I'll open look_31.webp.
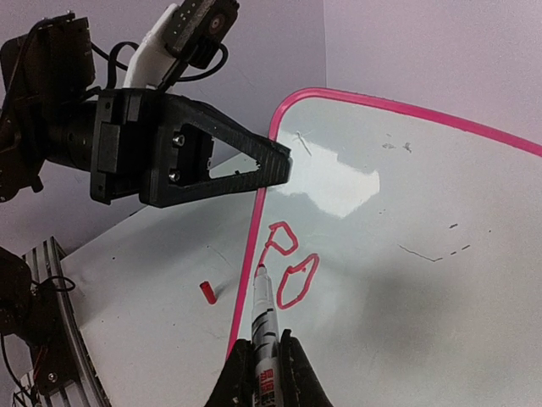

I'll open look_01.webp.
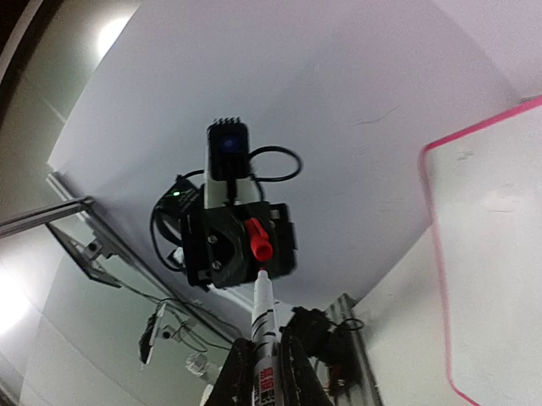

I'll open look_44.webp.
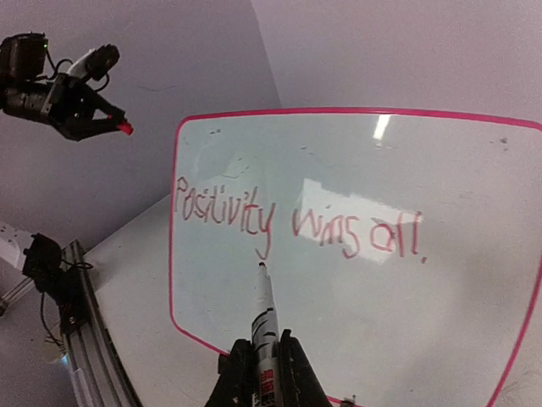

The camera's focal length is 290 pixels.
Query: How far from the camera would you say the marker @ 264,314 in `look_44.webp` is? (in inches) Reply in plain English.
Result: Roughly 4.0 inches from the viewpoint.
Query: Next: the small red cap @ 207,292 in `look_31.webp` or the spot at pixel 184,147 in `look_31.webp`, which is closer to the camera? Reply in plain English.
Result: The spot at pixel 184,147 in `look_31.webp` is the nearer one.
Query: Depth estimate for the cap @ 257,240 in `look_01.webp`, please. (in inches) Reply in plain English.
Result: I'd say 6.8 inches.
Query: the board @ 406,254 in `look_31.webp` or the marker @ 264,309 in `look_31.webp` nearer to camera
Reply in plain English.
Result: I'd say the marker.
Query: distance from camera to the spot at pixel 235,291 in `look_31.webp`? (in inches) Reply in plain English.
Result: It's about 15.1 inches away.
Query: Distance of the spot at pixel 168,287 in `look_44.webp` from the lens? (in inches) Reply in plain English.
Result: It's about 19.8 inches away.
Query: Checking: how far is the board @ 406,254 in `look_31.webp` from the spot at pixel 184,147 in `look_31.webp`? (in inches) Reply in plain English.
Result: About 5.5 inches, straight-line.
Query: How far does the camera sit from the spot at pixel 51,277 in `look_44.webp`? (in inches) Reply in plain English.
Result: I'd estimate 17.3 inches.
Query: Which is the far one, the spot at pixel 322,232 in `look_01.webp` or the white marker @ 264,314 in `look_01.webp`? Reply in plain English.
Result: Looks like the spot at pixel 322,232 in `look_01.webp`.
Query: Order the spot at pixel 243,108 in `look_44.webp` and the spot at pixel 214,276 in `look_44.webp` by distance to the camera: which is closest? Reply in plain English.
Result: It's the spot at pixel 214,276 in `look_44.webp`.
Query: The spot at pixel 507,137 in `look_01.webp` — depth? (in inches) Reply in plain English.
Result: Roughly 5.8 inches.
